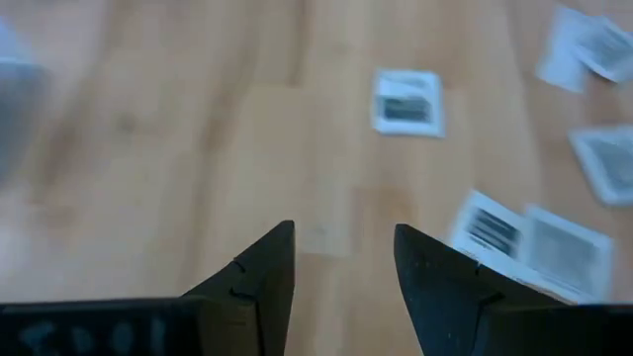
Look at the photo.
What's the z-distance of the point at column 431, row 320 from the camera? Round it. Approximately 8 centimeters.
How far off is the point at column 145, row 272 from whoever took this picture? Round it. Approximately 20 centimeters.
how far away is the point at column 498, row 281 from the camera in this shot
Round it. Approximately 7 centimeters.
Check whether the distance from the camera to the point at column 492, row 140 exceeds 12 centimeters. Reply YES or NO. YES.
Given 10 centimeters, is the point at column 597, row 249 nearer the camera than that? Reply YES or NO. NO.
